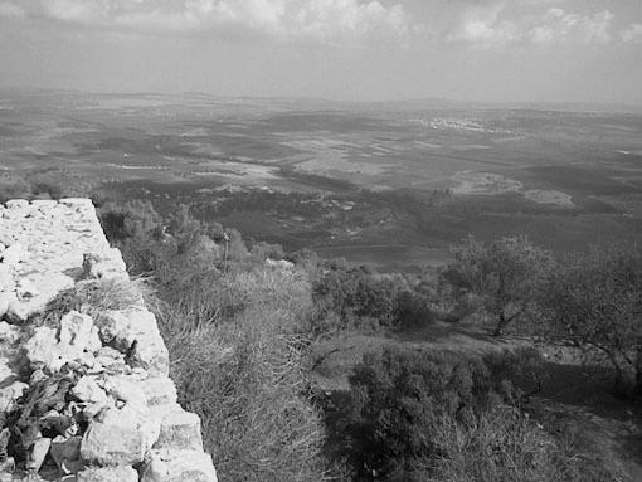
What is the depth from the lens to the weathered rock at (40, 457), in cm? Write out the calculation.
Opposite edges: (45, 437), (29, 471)
Real span across the view: about 25.9 cm
Span in the image = sqrt((45 - 29)^2 + (471 - 437)^2) = 38 px
Focal length: about 500 px
Distance = focal length * real span / span in the image = 500 * 25.9 / 38 = 340.8 cm
